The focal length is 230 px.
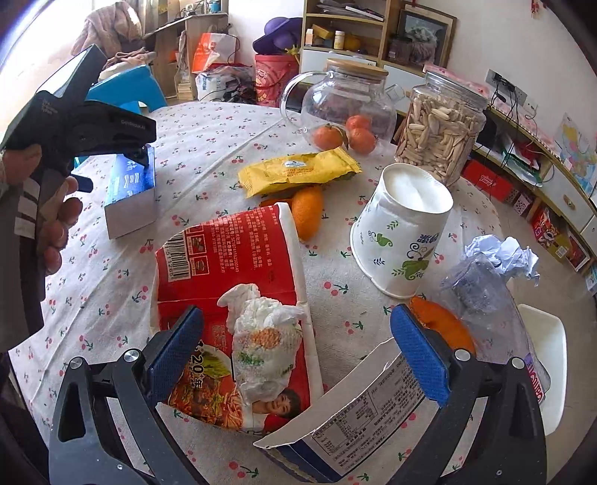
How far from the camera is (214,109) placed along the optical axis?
15.01 inches

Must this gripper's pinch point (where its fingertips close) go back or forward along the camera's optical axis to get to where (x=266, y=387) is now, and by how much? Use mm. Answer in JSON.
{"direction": "back", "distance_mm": 42}

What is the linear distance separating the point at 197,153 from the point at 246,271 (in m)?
0.23

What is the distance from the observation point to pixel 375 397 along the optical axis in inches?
3.60

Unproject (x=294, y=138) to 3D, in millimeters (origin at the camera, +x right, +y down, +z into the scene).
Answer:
(-6, -154, 314)

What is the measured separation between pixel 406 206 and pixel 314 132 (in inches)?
8.08

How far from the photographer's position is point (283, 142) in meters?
0.30

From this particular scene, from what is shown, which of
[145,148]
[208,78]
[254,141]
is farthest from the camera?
[208,78]

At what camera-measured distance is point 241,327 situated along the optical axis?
0.10 m

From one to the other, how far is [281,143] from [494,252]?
11.25 inches

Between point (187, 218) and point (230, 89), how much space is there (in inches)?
58.84

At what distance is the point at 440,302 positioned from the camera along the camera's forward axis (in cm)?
16.8

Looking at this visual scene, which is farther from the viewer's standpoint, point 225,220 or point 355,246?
point 355,246

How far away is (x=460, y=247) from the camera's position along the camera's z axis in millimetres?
209

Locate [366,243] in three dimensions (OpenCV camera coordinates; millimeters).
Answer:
(52, 0, 170)

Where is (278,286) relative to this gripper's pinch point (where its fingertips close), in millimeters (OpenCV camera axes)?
(-13, -12, 2)

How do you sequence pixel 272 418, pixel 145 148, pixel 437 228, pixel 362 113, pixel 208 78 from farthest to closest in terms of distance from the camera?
pixel 208 78
pixel 362 113
pixel 145 148
pixel 437 228
pixel 272 418

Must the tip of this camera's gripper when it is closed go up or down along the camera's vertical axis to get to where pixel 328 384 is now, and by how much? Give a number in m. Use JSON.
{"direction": "down", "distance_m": 0.055}

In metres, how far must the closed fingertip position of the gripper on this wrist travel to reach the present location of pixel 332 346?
0.04

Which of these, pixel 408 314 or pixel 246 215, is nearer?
pixel 408 314

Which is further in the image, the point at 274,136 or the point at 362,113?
the point at 274,136

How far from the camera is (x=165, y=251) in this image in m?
0.11

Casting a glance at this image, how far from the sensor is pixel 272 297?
5.11 inches

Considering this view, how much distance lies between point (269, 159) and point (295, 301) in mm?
205

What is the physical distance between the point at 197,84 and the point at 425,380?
185.7 cm

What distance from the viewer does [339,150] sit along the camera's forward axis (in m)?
0.26

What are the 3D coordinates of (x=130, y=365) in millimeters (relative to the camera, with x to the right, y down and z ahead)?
(-58, 42, 55)
